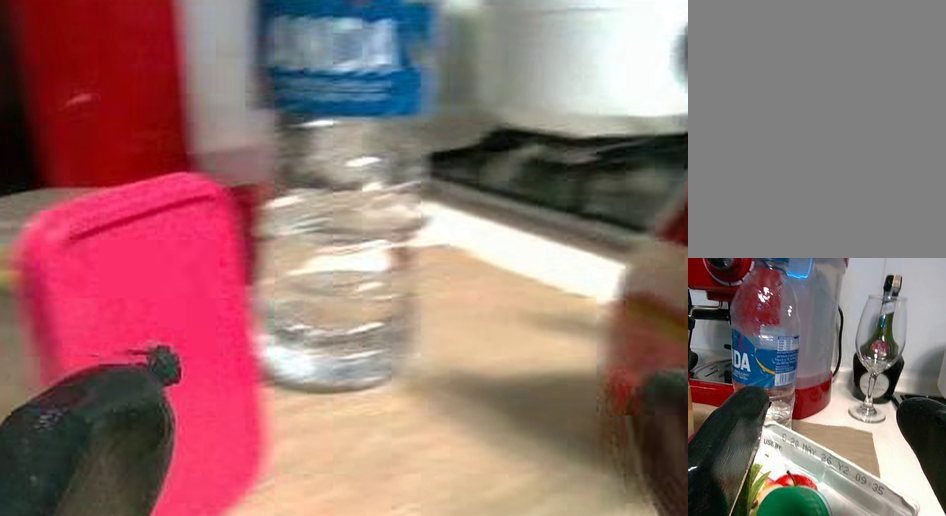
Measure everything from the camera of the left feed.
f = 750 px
Euclidean the bottle at x=339, y=183–the pink box at x=154, y=292:
85 millimetres.
d(the spot at pixel x=33, y=271, the spot at pixel x=660, y=425):
110 millimetres.
distance camera to the pink box at x=154, y=292:
163 millimetres.
range to the bottle at x=339, y=183:
231 millimetres.
